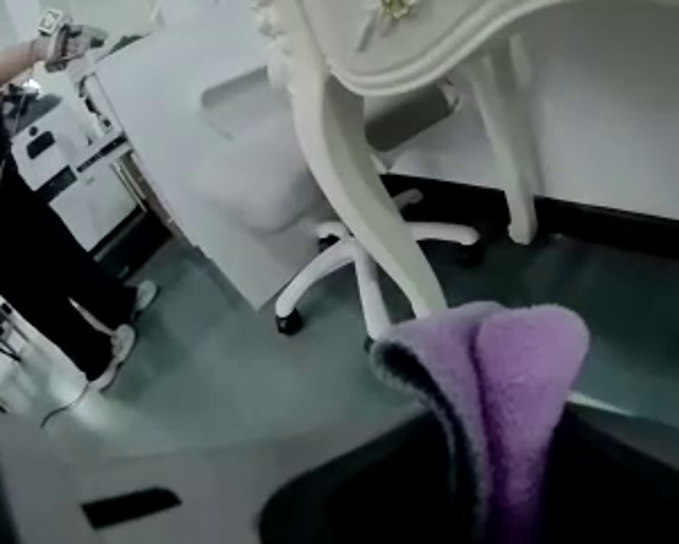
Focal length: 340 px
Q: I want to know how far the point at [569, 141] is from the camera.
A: about 0.523 m
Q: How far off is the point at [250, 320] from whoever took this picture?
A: about 1.091 m
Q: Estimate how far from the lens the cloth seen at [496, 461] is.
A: about 0.089 m
